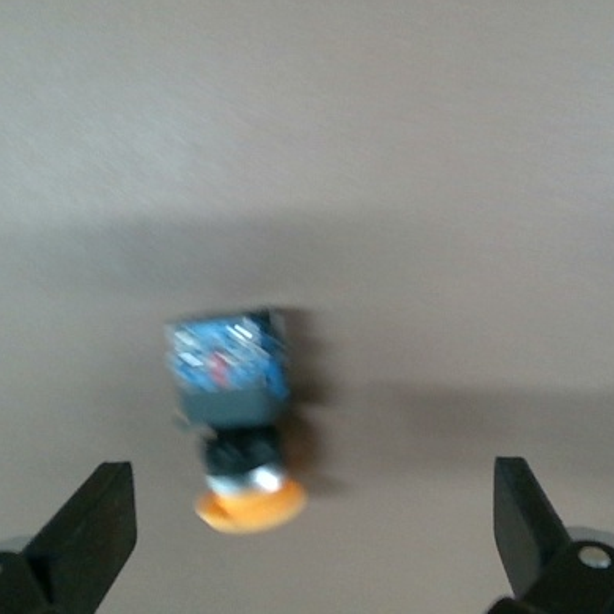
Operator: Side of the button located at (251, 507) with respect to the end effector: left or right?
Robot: Left
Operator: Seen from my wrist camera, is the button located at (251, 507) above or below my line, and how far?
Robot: Down: 4.2 centimetres
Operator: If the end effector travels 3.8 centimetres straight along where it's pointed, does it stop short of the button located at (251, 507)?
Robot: Yes
